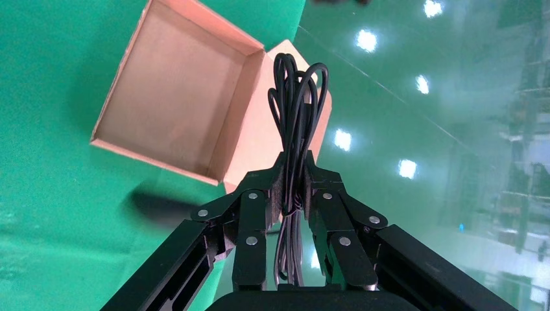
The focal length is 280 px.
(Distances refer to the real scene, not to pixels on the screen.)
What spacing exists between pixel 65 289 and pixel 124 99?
256mm

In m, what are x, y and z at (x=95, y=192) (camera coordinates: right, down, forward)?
(-0.241, 0.045, 0.371)

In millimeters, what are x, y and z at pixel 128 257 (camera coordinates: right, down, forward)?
(-210, 140, 396)

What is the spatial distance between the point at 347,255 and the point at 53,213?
401 mm

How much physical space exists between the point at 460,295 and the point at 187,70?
1.439 ft

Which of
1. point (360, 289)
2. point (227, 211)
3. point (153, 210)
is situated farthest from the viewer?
point (153, 210)

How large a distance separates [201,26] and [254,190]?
1.327 feet

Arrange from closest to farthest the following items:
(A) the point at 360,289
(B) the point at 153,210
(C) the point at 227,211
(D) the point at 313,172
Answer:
(A) the point at 360,289 → (C) the point at 227,211 → (D) the point at 313,172 → (B) the point at 153,210

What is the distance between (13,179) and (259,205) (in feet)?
1.214

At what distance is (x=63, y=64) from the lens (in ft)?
1.137

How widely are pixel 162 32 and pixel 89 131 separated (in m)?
0.174

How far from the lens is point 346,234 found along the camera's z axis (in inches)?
3.57

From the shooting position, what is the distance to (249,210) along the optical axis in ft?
0.337

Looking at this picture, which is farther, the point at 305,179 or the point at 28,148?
the point at 28,148

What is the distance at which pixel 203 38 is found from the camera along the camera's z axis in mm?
444

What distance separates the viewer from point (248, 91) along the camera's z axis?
1.479 feet

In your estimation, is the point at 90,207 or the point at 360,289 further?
the point at 90,207

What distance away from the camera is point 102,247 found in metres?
0.378

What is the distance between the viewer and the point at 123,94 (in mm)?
383

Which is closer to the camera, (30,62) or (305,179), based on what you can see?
(305,179)

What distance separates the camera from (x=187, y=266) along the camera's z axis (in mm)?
88

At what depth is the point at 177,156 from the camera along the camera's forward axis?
0.428m

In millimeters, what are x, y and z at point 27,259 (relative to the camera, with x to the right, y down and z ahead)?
(-298, 121, 336)
